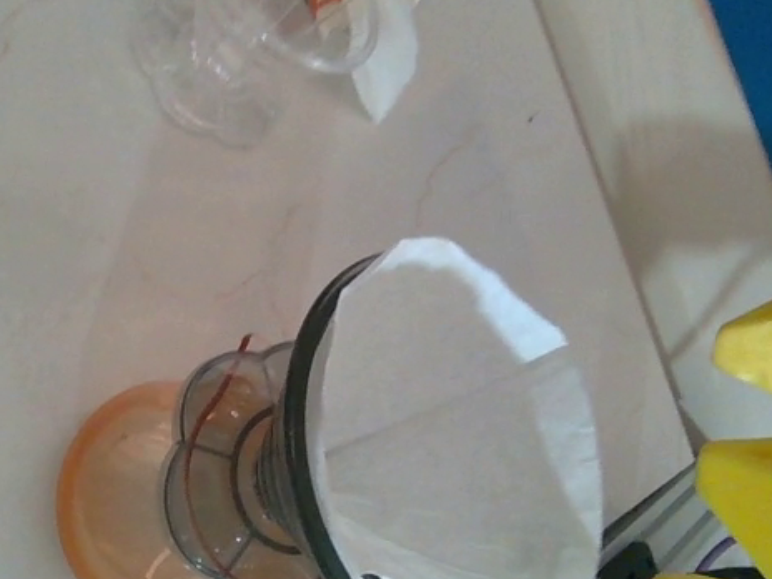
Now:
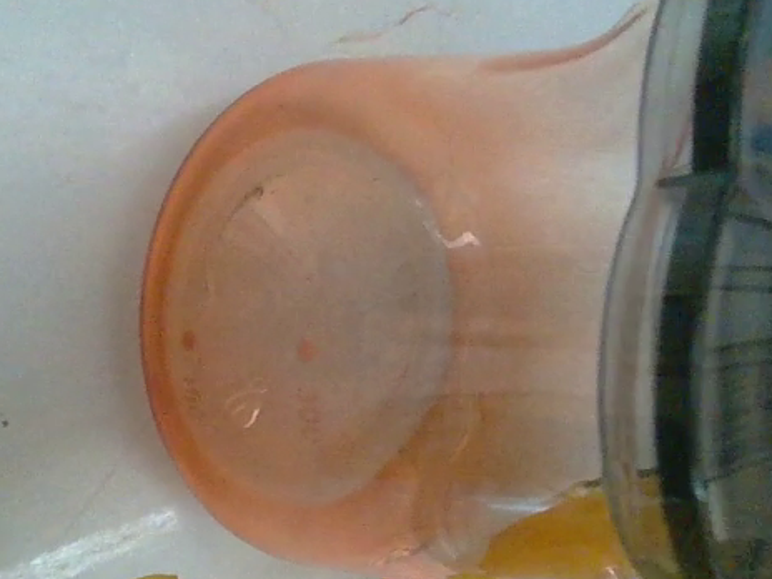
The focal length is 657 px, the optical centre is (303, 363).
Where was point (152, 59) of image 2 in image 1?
[137, 324]
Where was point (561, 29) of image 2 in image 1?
[344, 258]
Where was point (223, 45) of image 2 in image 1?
[165, 312]
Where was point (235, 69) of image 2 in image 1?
[172, 320]
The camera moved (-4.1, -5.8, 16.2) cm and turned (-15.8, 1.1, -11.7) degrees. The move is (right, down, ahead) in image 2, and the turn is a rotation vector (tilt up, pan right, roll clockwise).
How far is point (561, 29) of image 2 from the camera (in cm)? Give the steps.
Match in image 1: (344, 258)
Lens distortion: small
With the camera's turn undone = (344, 258) rotated by (15.8, -1.1, 11.7) degrees = (376, 71)
Shift in x = 376 - 561 = -185 px
Pixels from centre = 376 - 303 = 73 px
Depth = (focal length * move right - pixels from centre * move ahead) / shift = (657 * (-4.1) - 73 * 16.2) / (-185) = (-2693.7 - 1182.6) / (-185) = -3876.3 / (-185) = 21.0 cm
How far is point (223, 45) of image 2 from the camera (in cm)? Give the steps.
Match in image 1: (165, 312)
Lens distortion: small
With the camera's turn undone = (165, 312) rotated by (15.8, -1.1, 11.7) degrees = (175, 90)
Shift in x = 175 - 223 = -48 px
Pixels from centre = 175 - 303 = -128 px
Depth = (focal length * move right - pixels from centre * move ahead) / shift = (657 * (-4.1) - (-128) * 16.2) / (-48) = (-2693.7 - (-2073.6)) / (-48) = -620.1 / (-48) = 12.9 cm
